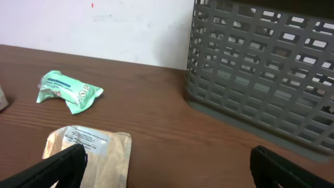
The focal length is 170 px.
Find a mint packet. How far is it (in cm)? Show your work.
Pixel: (65, 91)
Edges: (39, 83), (93, 101)
Size in the image = sqrt((93 - 39)^2 + (101 - 83)^2) = 57 px
True size: about 11.3 cm
Distance from the camera = focal length * true size / size in the image = 170 * 11.3 / 57 = 33.7 cm
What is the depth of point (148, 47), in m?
0.593
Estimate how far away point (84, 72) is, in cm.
49.7
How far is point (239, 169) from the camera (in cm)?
29.6
